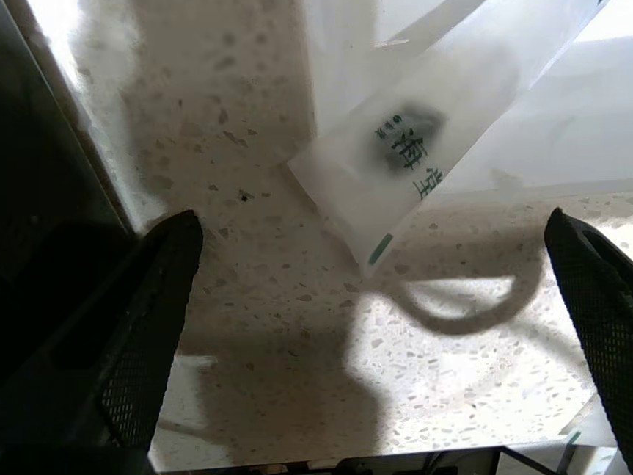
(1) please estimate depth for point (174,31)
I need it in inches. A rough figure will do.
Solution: 4in
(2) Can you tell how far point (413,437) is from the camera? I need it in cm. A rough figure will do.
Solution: 20cm
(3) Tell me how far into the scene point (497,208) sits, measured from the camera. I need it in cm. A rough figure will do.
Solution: 13cm
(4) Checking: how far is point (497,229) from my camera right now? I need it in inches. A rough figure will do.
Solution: 5in
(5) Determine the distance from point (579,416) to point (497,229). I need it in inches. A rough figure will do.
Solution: 5in
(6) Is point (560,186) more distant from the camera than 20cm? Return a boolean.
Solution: False
